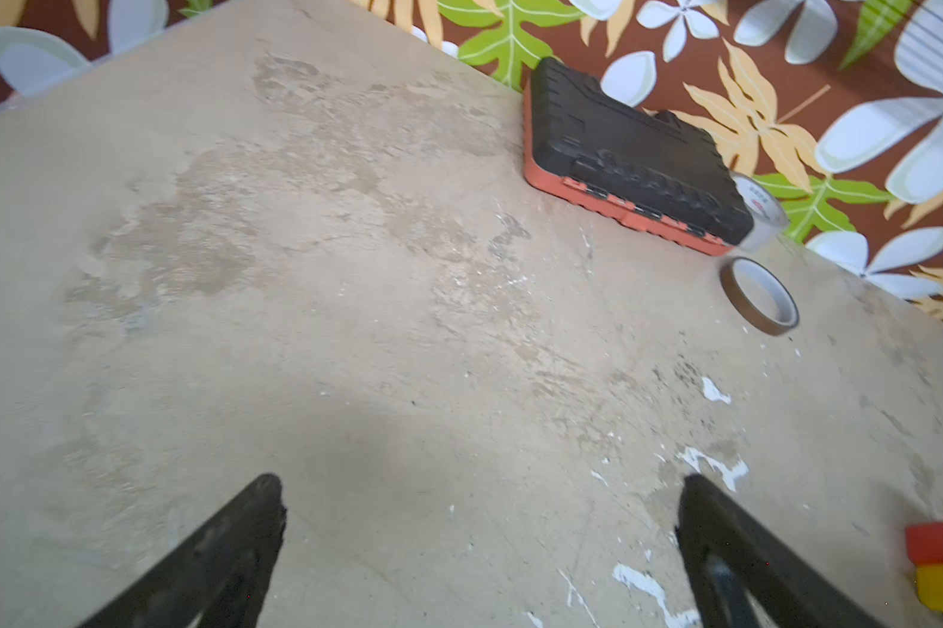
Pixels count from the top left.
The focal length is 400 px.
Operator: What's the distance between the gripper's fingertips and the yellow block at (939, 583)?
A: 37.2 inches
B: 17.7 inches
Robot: B
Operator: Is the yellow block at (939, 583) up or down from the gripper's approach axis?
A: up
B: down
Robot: B
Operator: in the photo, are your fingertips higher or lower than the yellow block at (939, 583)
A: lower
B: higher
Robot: B
